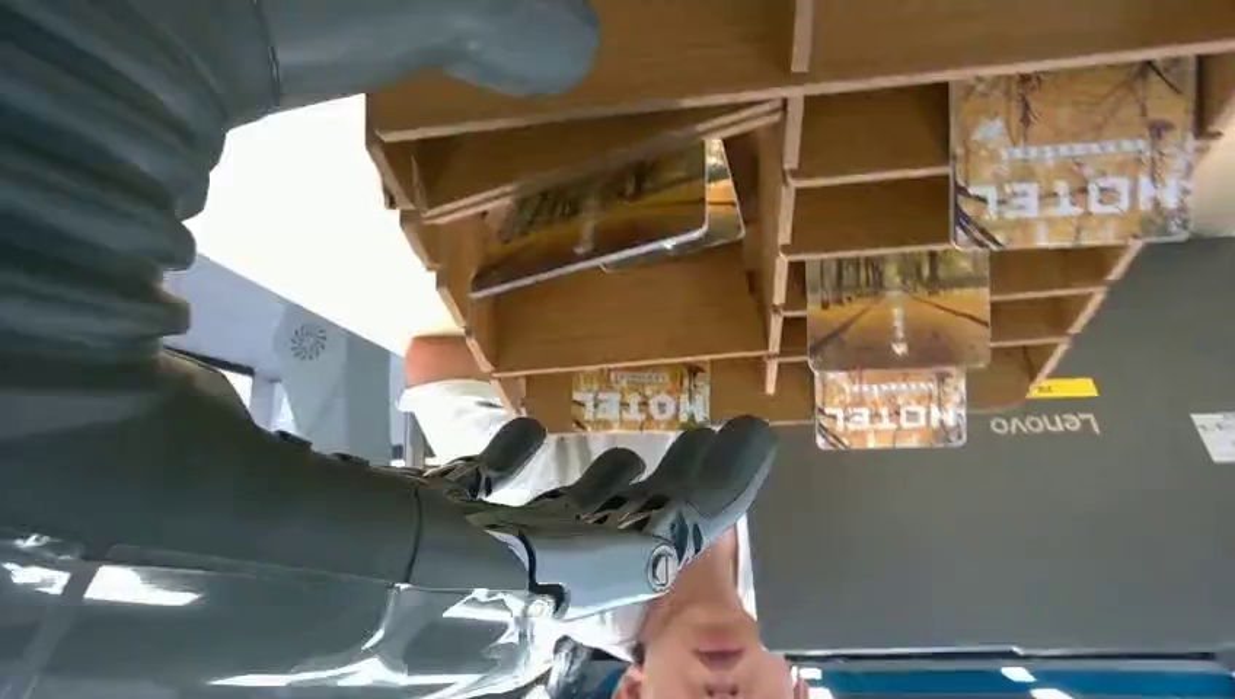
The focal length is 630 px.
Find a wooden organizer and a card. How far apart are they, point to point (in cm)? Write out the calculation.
Wooden organizer: at (804, 79), depth ≈ 13.6 cm
Card: at (1074, 141), depth ≈ 15.1 cm
Gap across the image ≈ 7.0 cm
Depth gap = 15.1 − 13.6 = 1.5 cm
Straight-line distance = √(gap across the image² + depth gap²) = √(7.0² + 1.5²) = 7.2 cm
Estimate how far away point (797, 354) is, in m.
0.215
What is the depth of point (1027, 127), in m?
0.151
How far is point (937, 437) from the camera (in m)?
0.230
